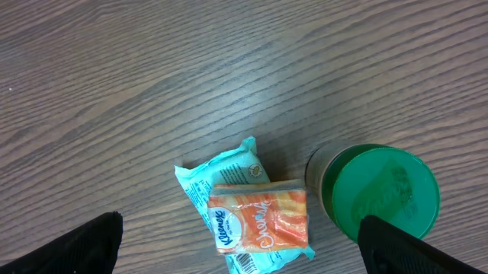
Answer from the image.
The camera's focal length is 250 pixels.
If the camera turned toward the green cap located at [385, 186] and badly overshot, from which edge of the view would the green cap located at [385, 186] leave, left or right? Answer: left
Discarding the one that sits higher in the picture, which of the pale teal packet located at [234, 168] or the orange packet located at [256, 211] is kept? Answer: the orange packet
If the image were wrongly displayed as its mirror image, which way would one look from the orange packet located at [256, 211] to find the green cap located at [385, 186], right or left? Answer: left
